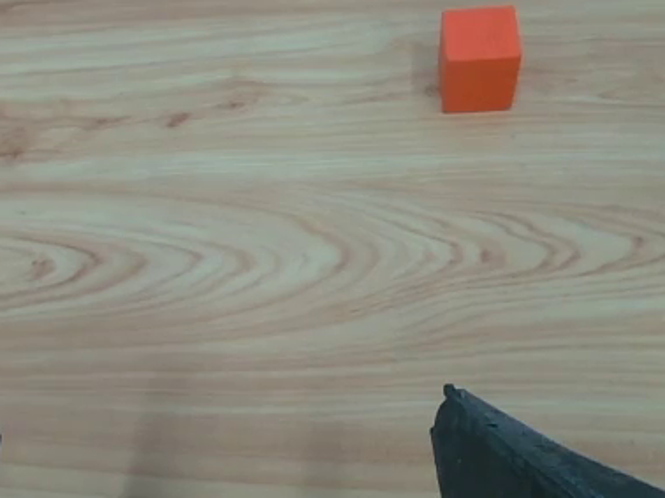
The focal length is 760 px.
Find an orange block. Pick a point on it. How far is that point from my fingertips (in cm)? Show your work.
Where the fingertips would meet: pixel (215, 404), depth ~ 14.9 cm
Orange block: pixel (481, 30), depth ~ 25.3 cm
Forward = object depth - fingertip depth = 25.3 - 14.9 = 10.4 cm
Right of the fingertips ~ 8.8 cm
Down from the fingertips ~ -11.3 cm
Straight-line distance = sqrt(forward**2 + right**2 + down**2) = sqrt(10.4**2 + 8.8**2 + (-11.3)**2) = 17.7 cm
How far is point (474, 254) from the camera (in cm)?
24.0
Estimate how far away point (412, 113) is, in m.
0.273
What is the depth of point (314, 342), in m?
0.234
